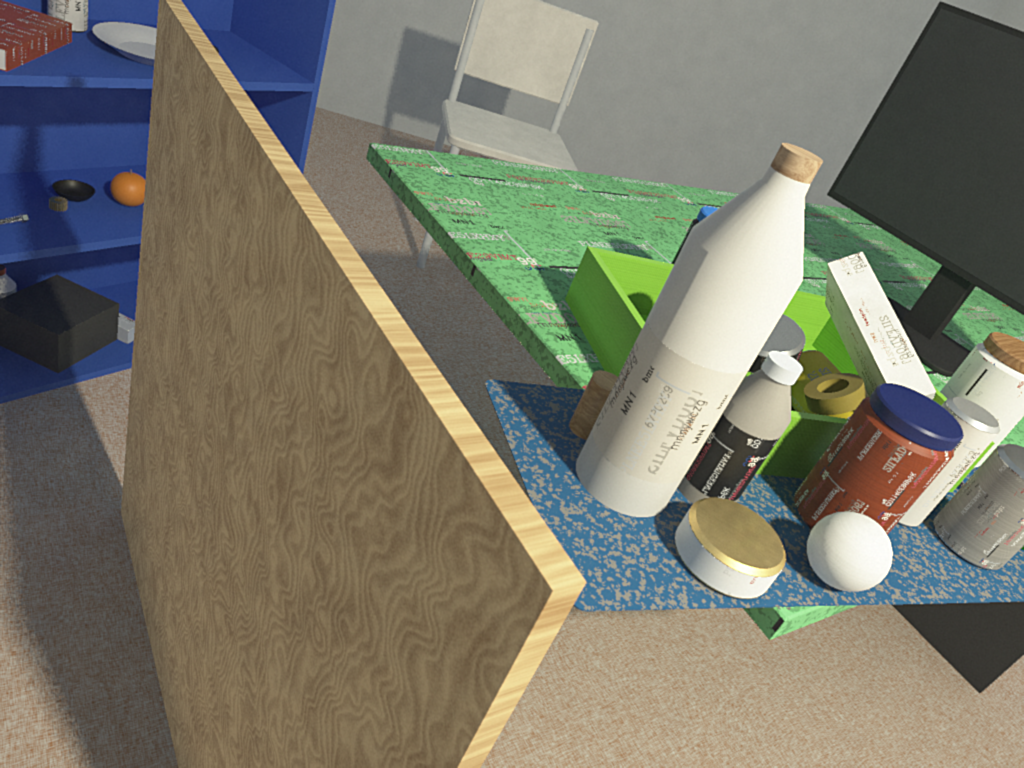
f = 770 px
**Depth estimate for the bottle at (744, 432), please. Roughly is fine. Tell me briefly.**
Roughly 0.65 meters.

**Camera-to-can at (729, 548) range? Roughly is fine. Tell me briefly.**
Approximately 0.60 meters.

**Checking: how far is the spot at pixel (298, 662) from my camera right now? Roughly is fine. Tell me briefly.**
About 0.65 meters.

